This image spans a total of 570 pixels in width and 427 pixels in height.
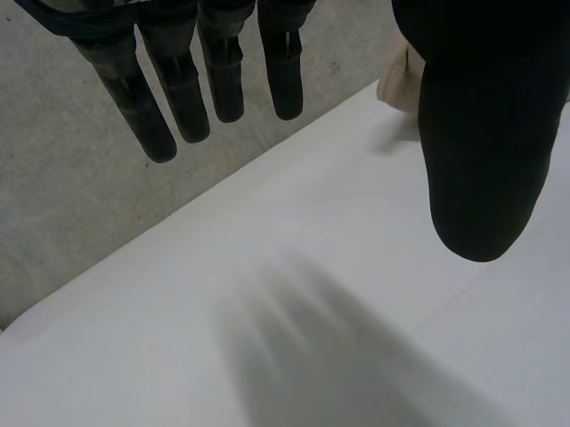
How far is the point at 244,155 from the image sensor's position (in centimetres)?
68.5

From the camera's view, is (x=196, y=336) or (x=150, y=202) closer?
(x=196, y=336)

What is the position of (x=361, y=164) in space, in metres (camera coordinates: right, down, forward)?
(0.107, -0.075, 0.497)

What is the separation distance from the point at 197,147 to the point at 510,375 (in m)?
0.575

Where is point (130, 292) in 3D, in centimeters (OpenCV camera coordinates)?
(-21.8, 10.7, 48.9)

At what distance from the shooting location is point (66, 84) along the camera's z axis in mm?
546

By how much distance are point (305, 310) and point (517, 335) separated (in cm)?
16.9

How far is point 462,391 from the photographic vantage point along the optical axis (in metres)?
0.222

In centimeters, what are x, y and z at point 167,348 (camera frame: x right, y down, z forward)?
(-12.4, 13.9, 36.7)

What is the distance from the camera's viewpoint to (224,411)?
281mm

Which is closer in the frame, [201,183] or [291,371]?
[291,371]

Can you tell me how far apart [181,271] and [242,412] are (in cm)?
24.3

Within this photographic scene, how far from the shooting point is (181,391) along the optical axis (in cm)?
31.4

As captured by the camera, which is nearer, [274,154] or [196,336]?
[196,336]

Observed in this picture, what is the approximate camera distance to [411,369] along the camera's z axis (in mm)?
246

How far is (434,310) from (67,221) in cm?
58.9

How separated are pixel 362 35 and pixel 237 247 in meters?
0.538

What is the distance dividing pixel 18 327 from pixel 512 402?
0.674 meters

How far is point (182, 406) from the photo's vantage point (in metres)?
0.301

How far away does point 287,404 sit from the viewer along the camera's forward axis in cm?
26.4

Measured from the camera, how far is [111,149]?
594 millimetres
